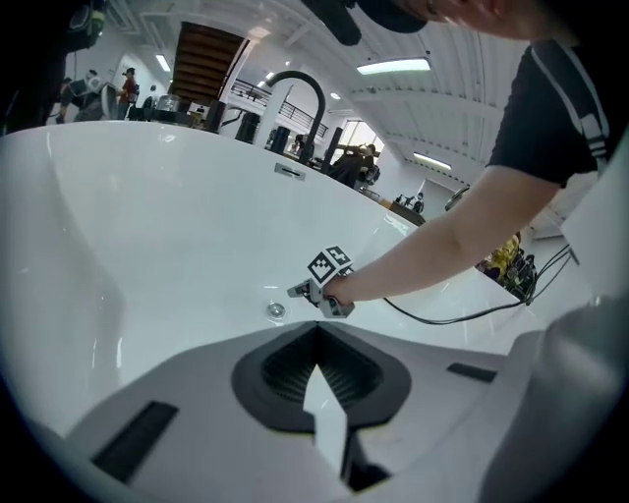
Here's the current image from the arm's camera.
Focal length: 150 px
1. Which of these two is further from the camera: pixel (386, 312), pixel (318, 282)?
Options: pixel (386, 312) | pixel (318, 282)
pixel (386, 312)
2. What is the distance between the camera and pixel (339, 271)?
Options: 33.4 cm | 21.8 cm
33.4 cm
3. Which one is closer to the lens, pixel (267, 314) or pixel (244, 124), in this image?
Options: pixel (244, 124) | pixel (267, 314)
pixel (267, 314)
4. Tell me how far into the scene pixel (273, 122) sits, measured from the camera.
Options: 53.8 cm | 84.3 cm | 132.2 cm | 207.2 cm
207.2 cm
